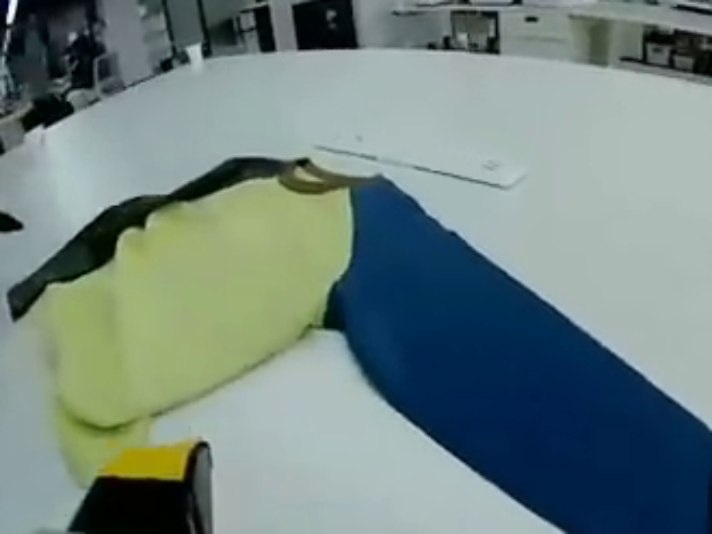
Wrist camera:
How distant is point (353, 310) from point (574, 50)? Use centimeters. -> About 223.6cm
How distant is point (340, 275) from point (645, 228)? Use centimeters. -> About 26.2cm
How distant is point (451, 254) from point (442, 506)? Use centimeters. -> About 20.3cm
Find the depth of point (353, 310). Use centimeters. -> About 30.4cm
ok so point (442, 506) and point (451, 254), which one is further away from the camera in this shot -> Point (451, 254)
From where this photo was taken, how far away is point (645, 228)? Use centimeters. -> About 33.4cm
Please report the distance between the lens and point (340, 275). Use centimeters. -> About 34.8cm
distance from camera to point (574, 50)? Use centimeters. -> About 191.6cm
